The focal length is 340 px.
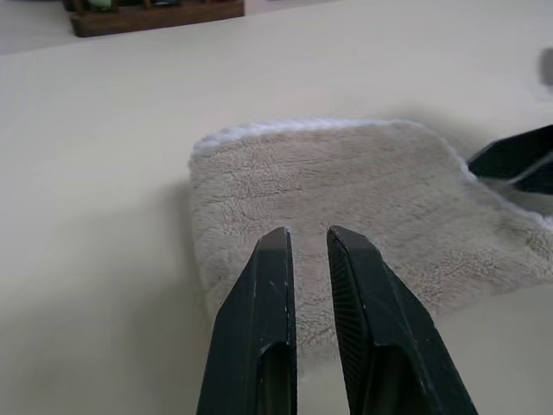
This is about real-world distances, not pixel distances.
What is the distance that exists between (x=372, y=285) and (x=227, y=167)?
0.13 m

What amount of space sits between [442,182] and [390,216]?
0.174ft

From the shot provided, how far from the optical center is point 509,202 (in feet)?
0.63

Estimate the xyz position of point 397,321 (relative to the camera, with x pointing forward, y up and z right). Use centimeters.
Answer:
(6.2, -2.1, 2.2)

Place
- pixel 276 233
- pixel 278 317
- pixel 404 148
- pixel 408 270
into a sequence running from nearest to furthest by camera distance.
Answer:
1. pixel 278 317
2. pixel 276 233
3. pixel 408 270
4. pixel 404 148

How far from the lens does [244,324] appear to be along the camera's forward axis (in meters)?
0.06

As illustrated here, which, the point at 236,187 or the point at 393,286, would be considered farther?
the point at 236,187

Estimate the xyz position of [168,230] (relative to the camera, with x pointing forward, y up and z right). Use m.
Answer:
(0.172, -0.011, -0.055)

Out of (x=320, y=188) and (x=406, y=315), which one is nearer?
(x=406, y=315)

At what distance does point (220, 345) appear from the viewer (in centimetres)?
5.9

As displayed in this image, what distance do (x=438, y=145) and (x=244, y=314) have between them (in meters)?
0.21

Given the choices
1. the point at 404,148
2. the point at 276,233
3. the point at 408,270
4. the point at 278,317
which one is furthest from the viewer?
the point at 404,148

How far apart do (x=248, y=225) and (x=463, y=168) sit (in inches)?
5.79

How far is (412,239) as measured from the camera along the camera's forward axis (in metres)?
0.17

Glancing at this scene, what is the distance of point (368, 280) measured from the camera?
0.07 metres

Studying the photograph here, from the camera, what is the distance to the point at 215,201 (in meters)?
0.17

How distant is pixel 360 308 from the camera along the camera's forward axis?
6.5 cm

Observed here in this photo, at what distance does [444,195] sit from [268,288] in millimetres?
162

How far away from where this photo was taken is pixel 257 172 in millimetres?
182

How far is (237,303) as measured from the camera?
0.217 feet

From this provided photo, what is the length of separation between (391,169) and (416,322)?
157mm

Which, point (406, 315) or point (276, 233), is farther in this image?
point (276, 233)

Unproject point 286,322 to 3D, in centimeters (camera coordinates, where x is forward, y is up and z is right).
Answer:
(6.1, -2.1, 0.2)
